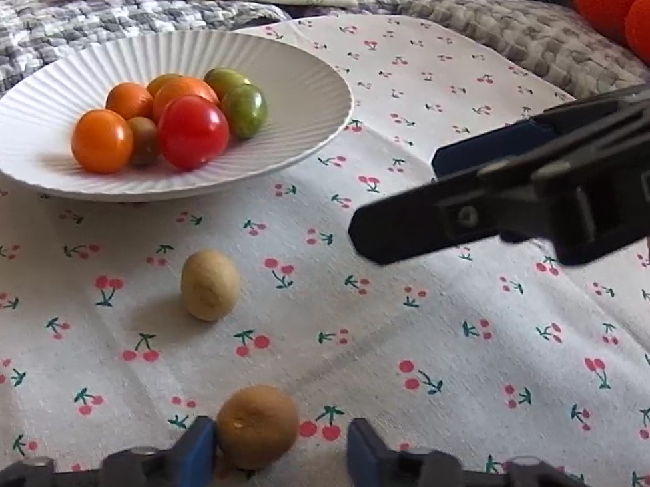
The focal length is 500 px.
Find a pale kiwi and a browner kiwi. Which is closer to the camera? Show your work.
Pale kiwi: pixel (210, 285), depth ≈ 18.9 cm
Browner kiwi: pixel (258, 428), depth ≈ 14.2 cm
Comparison: 14.2 < 18.9
Closer: browner kiwi
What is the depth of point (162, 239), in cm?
23.2
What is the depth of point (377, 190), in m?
0.267
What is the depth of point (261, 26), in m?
0.388
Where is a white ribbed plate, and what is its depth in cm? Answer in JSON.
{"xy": [36, 132], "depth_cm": 25.1}
